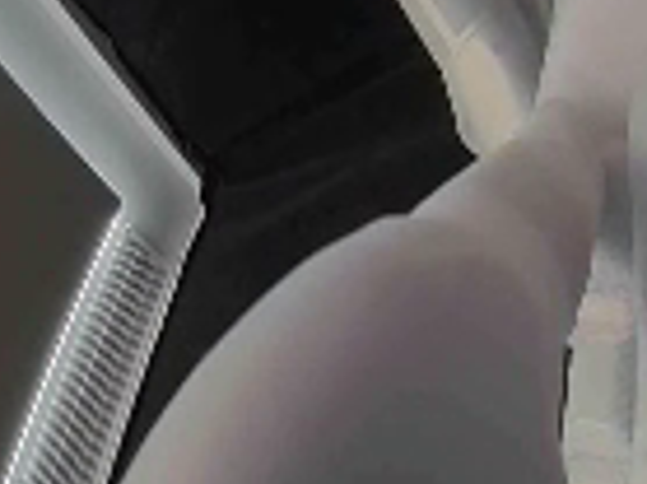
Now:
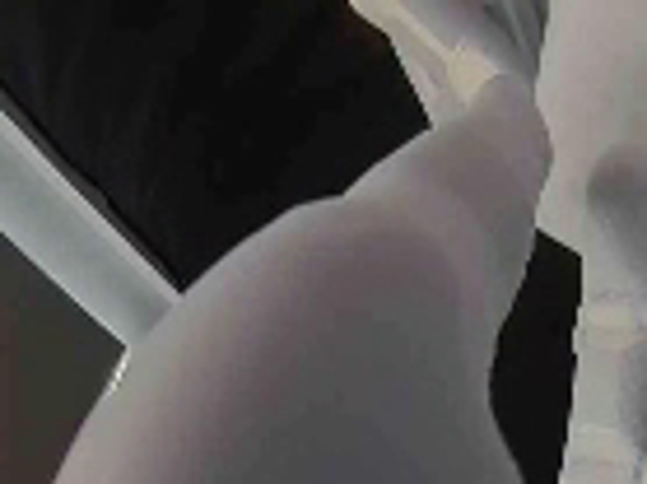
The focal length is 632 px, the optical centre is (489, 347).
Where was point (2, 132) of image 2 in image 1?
out of view
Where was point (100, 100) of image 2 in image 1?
out of view
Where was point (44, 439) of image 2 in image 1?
[28, 285]
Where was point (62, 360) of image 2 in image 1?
[54, 205]
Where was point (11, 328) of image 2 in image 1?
[4, 168]
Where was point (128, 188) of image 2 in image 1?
[137, 38]
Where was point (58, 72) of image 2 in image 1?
out of view
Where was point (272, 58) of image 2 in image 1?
out of view
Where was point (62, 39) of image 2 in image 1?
out of view
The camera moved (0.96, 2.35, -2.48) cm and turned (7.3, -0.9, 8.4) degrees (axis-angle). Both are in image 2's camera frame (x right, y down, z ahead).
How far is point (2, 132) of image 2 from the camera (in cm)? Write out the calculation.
In image 1: out of view, so can't triangulate
Depth ≈ 117.1 cm
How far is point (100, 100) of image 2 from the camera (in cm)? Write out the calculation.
In image 1: out of view, so can't triangulate
Depth ≈ 120.7 cm
